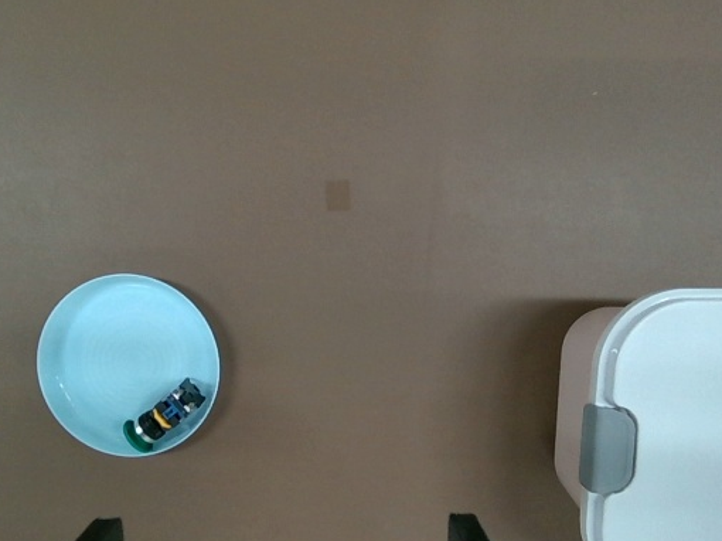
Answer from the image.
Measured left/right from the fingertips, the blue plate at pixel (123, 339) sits 19.6 cm left.
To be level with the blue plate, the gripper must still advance 40.0 cm.
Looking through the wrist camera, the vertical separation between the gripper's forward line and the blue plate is 0.5 cm up.
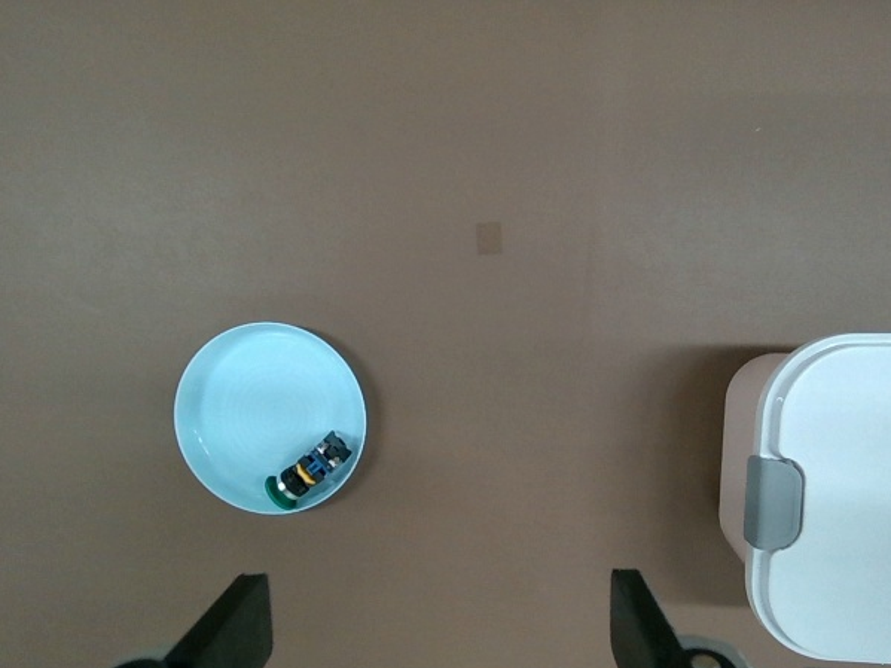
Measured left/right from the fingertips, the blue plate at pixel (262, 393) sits 20.4 cm left.
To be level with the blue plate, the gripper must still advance 39.9 cm.
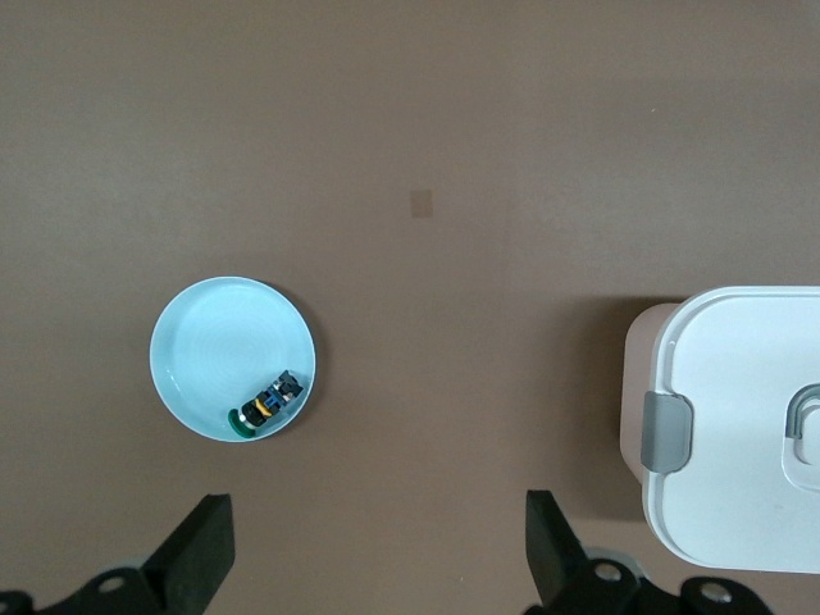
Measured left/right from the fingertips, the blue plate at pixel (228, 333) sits 20.0 cm left.
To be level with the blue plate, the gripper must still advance 39.8 cm.
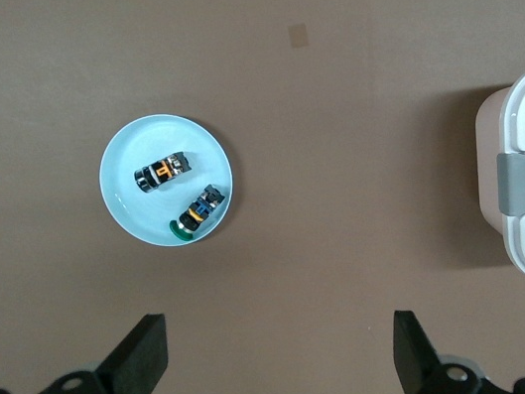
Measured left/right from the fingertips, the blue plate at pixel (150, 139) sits 21.1 cm left.
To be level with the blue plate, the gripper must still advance 38.4 cm.
